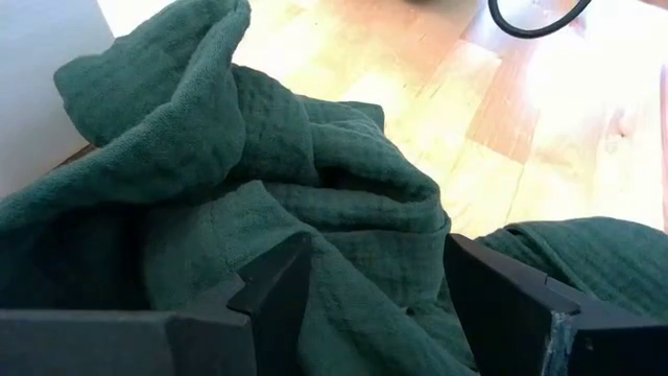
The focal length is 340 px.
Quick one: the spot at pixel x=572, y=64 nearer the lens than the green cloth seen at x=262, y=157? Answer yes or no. no
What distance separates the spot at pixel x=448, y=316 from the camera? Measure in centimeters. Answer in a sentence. The spot at pixel x=448, y=316 lies at roughly 14 centimeters from the camera.
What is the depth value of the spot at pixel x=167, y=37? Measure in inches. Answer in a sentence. The spot at pixel x=167, y=37 has a depth from the camera of 4 inches.
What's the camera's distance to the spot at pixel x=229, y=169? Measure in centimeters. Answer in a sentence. The distance from the camera to the spot at pixel x=229, y=169 is 12 centimeters.
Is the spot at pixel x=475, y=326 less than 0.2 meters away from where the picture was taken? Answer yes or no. yes
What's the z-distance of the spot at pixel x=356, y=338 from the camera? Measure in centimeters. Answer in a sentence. Seen from the camera, the spot at pixel x=356, y=338 lies at a depth of 10 centimeters.
